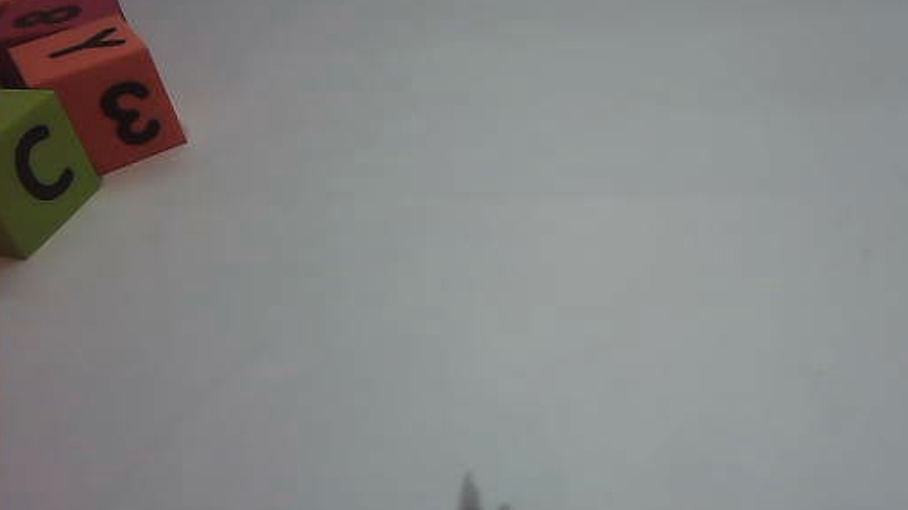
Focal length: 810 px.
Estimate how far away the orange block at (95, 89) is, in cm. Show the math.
Actual span ≈ 6.6 cm
Endpoints: (69, 30), (128, 163)
Span in pixels = √((128 − 69)² + (163 − 30)²) = 145 px
Distance from the camera = focal length × actual span ÷ span in pixels = 810 × 6.6 ÷ 145 = 36.9 cm
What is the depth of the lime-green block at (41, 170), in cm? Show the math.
Actual span ≈ 6.2 cm
Endpoints: (41, 92), (41, 244)
Span in pixels = 244 − 92 = 152 px
Distance from the camera = focal length × actual span ÷ span in pixels = 810 × 6.2 ÷ 152 = 33.0 cm
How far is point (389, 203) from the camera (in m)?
0.342
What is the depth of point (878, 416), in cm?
24.2
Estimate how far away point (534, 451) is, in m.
0.240
